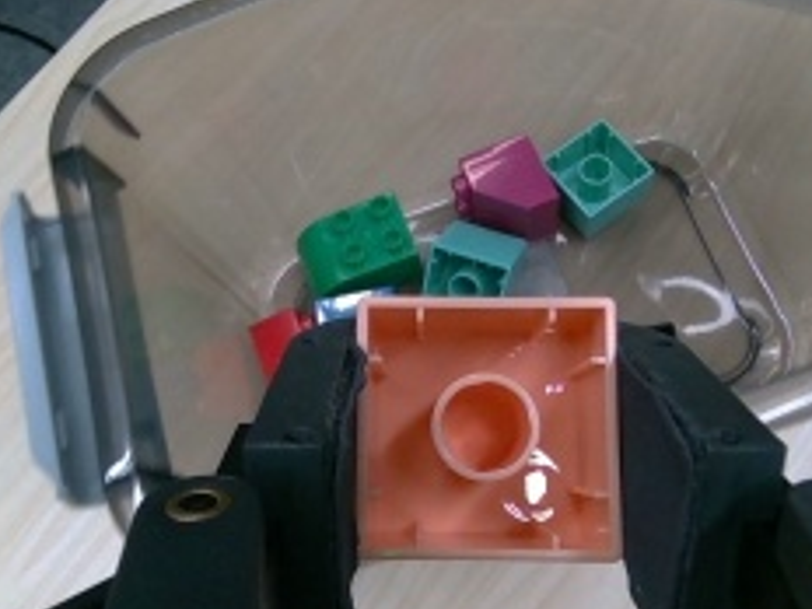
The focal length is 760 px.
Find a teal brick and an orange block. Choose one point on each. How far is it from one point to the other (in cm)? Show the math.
Teal brick: pixel (603, 176), depth ≈ 30.6 cm
Orange block: pixel (491, 372), depth ≈ 10.4 cm
Offset in the image plane ≈ 9.7 cm
Depth offset = 30.6 − 10.4 = 20.2 cm
Total distance = √(offset in the image plane² + depth offset²) = √(9.7² + 20.2²) = 22.4 cm
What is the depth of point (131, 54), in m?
0.218
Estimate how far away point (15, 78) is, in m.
1.218
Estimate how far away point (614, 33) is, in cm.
34.3
